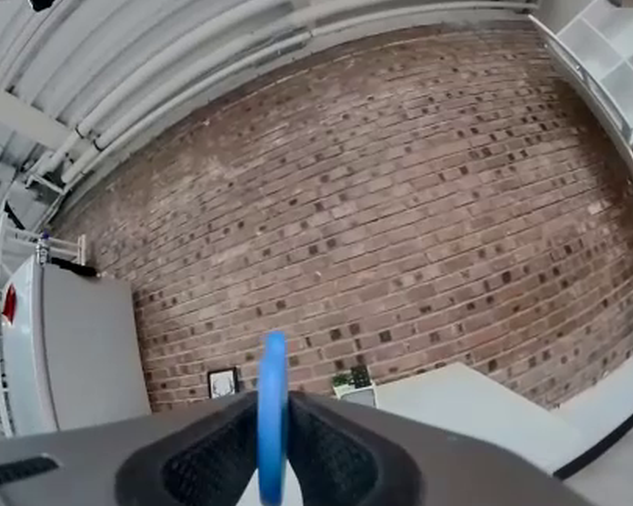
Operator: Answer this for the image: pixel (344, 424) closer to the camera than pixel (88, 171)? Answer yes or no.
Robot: yes
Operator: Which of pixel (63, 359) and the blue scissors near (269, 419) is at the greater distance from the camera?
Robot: pixel (63, 359)
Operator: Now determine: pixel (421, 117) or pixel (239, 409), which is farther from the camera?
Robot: pixel (421, 117)
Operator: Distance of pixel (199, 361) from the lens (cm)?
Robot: 95.1 centimeters
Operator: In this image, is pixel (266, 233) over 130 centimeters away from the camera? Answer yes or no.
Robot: no
